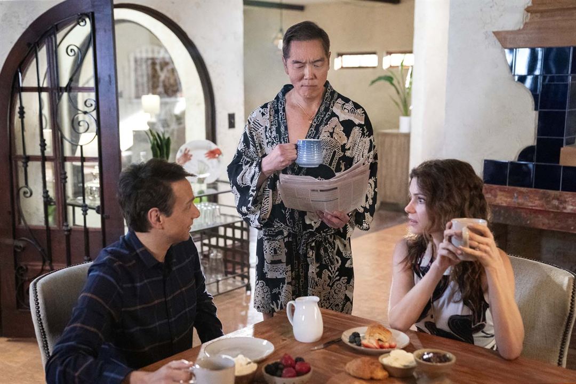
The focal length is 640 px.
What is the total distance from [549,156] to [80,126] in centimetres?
241

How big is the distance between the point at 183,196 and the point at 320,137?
582 mm

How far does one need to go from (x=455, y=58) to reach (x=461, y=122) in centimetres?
34

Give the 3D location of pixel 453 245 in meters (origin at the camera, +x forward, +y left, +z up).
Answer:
(1.53, -0.40, -0.13)

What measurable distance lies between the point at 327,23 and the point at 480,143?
248 inches

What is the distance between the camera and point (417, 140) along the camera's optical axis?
6492mm

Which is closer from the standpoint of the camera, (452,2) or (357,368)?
(357,368)

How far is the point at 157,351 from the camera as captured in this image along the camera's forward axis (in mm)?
1660

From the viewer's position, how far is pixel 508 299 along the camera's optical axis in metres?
1.58

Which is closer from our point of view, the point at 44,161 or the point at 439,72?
the point at 44,161

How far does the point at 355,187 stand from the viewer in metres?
2.01

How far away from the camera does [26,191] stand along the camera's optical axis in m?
3.60

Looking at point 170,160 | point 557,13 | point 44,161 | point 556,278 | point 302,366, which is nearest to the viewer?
point 302,366

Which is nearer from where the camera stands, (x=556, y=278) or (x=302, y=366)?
(x=302, y=366)

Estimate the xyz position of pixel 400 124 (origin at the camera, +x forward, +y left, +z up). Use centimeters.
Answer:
(751, -131, 79)

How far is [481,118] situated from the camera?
10.9ft

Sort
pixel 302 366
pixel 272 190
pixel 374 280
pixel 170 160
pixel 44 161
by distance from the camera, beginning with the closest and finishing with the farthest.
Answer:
pixel 302 366, pixel 272 190, pixel 44 161, pixel 374 280, pixel 170 160

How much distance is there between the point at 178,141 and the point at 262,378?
7.80 metres

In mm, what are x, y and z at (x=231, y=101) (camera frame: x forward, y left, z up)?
(4742, 416, 672)

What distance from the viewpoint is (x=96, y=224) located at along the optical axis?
145 inches

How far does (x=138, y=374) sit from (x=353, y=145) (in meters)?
1.07

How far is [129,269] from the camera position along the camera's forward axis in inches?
62.6

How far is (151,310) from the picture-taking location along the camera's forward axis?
1.63m
